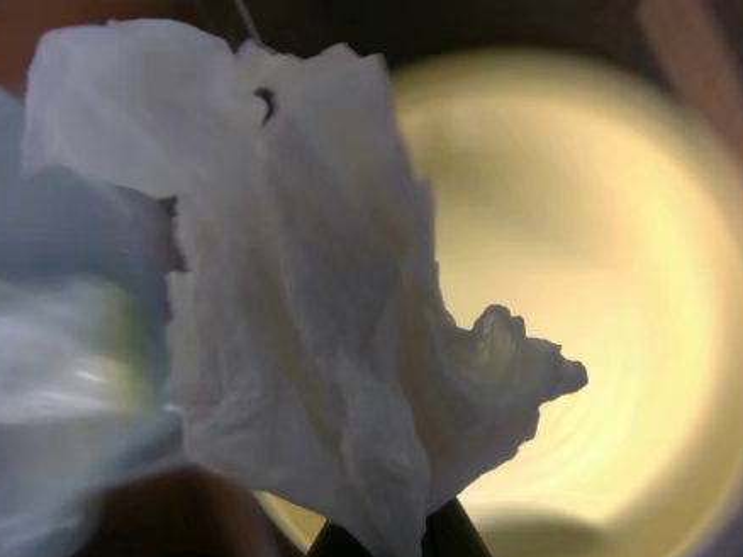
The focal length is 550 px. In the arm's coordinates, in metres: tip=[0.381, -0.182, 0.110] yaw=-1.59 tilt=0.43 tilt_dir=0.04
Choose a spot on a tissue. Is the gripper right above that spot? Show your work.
Tissue: at (296, 291)
Going straight down, the gripper lands at: (396, 388)
Error right in the image ≈ -0.015 m
Error up in the image ≈ 0.036 m
Image right, in the arm's axes = (cos(yaw), sin(yaw)) = (cos(-1.59), sin(-1.59)) = (-0.019, -1.000)
Image up, in the arm's axes = (-sin(yaw), cos(yaw)) = (1.000, -0.019)
Move = error right × image right + error up × image up = -0.015 × (-0.019, -1.000) + 0.036 × (1.000, -0.019) = (0.036, 0.014) m
Target = tip + move = (0.381, -0.182) + (0.036, 0.014) = (0.417, -0.168) m
Distance to move = √(0.036² + 0.014²) = 0.039 m
Lined up (within 0.02 m)? 0.039 ≥ 0.02, so no
